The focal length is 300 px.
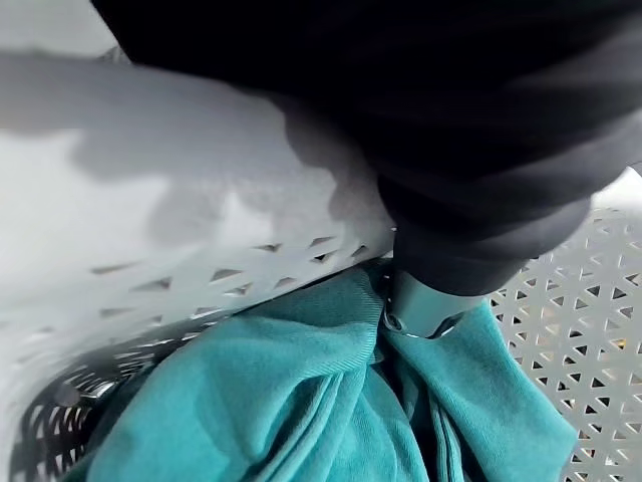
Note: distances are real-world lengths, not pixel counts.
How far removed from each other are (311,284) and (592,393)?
0.156 metres

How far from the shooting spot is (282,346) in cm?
7.9

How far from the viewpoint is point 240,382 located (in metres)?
0.078

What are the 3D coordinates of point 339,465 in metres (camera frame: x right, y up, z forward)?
(0.003, -0.060, 0.085)

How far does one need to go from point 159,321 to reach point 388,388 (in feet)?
0.231

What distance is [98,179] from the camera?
41 millimetres

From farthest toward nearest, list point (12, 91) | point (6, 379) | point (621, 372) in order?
1. point (621, 372)
2. point (6, 379)
3. point (12, 91)

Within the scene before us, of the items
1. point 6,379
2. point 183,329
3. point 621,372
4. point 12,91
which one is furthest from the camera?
point 621,372

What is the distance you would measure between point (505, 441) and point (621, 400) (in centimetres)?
9.4

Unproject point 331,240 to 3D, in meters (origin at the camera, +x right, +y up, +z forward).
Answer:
(0.001, 0.002, 0.068)

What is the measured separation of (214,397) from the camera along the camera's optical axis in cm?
7.8

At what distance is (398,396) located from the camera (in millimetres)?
102

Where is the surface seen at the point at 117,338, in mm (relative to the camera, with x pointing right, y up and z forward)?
(-51, -21, 74)

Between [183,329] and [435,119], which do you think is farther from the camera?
[183,329]

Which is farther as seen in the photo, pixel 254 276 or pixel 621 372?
pixel 621 372

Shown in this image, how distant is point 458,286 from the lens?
73 mm

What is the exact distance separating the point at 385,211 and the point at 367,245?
12 mm

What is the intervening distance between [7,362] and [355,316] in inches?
2.92

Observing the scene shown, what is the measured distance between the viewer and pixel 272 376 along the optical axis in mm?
77

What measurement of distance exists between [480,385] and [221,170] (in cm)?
10.0

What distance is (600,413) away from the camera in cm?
14.4

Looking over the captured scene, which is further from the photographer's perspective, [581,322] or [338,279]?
[581,322]

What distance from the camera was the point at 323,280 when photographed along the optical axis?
0.091m
